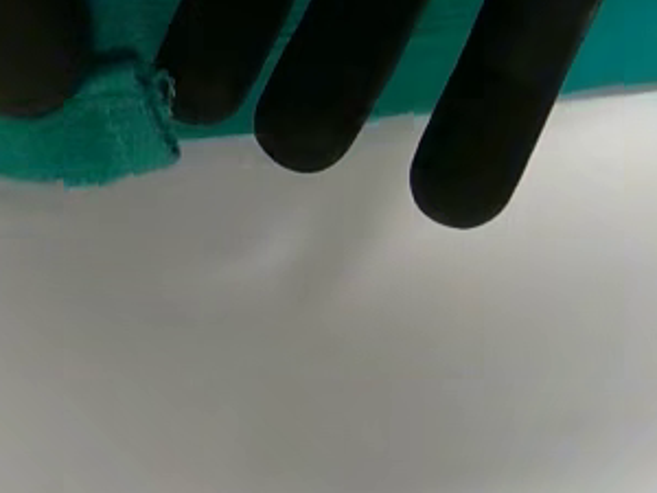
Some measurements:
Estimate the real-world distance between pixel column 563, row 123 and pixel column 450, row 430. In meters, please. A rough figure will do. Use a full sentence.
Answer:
The estimated distance from pixel column 450, row 430 to pixel column 563, row 123 is 0.08 meters.
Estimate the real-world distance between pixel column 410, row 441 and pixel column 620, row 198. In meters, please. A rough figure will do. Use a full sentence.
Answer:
The estimated distance from pixel column 620, row 198 to pixel column 410, row 441 is 0.08 meters.
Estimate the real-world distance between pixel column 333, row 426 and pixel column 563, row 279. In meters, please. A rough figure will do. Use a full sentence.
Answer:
The estimated distance from pixel column 563, row 279 to pixel column 333, row 426 is 0.07 meters.
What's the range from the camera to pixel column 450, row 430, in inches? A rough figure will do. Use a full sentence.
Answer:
The z-distance from the camera to pixel column 450, row 430 is 9 inches.
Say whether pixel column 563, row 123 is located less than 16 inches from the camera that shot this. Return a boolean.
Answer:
True
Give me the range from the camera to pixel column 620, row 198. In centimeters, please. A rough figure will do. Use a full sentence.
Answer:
The camera sees pixel column 620, row 198 at a depth of 23 centimeters.
